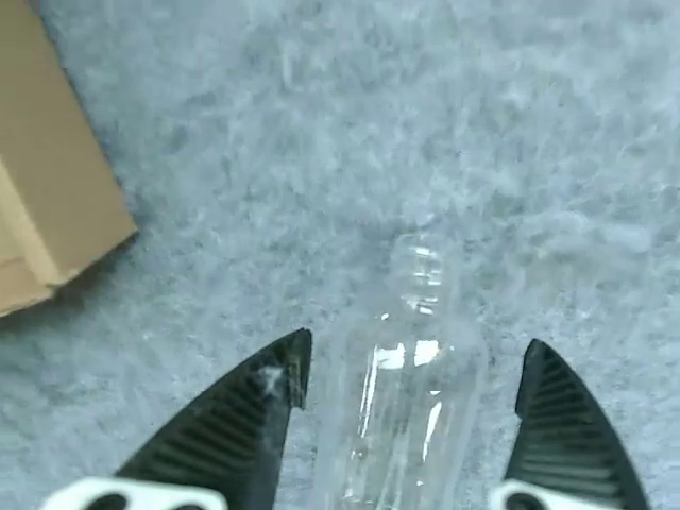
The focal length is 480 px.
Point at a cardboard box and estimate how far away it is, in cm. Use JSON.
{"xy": [65, 215], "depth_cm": 10.8}
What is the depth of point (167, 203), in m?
0.137
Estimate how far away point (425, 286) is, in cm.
14.4
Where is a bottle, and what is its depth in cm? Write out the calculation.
Pixel: (405, 383)
Edge pixels: (332, 362), (480, 393)
Apparent size = sqrt((480 - 332)^2 + (393 - 362)^2) = 151 px
Actual size: about 5.0 cm
Depth = focal length * actual size / apparent size = 480 * 5.0 / 151 = 15.9 cm
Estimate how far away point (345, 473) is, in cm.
16.4
